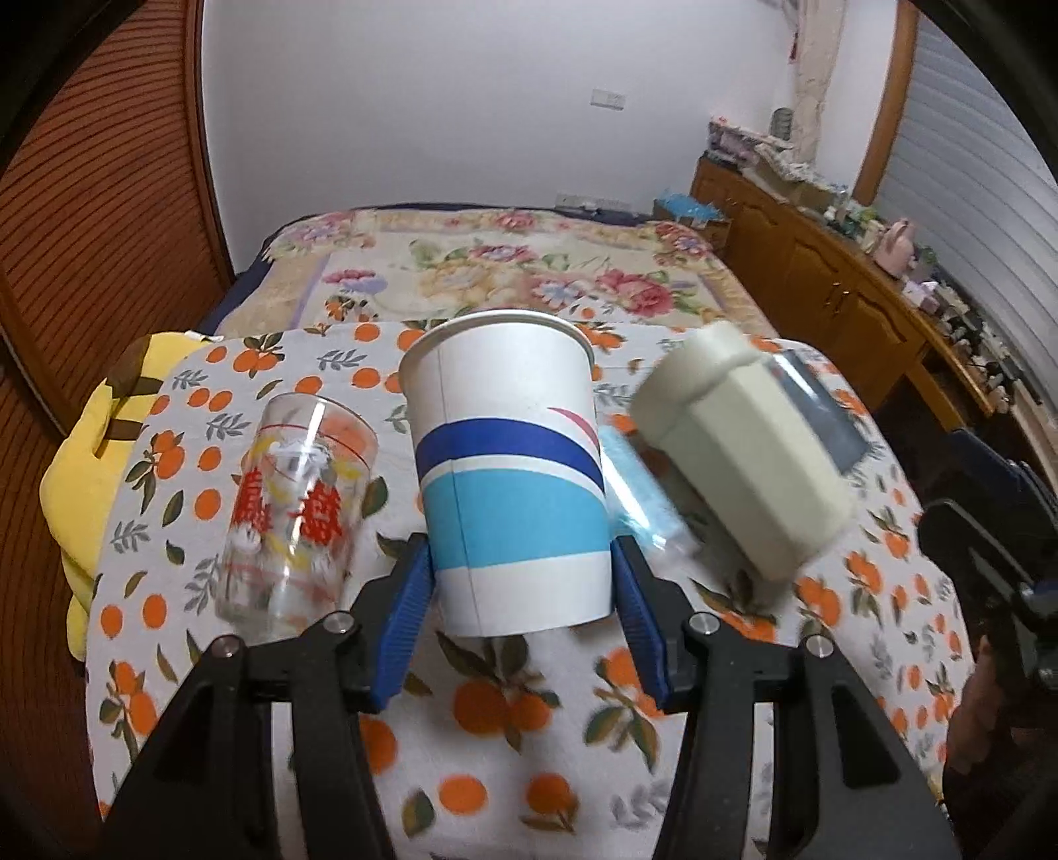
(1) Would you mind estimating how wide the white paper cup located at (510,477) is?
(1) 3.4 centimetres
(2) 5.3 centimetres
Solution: (2) 5.3 centimetres
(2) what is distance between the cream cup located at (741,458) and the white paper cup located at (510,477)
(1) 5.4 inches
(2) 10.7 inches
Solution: (1) 5.4 inches
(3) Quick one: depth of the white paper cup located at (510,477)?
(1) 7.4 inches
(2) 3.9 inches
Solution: (2) 3.9 inches
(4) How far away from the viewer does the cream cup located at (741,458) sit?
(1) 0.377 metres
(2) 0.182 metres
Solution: (2) 0.182 metres
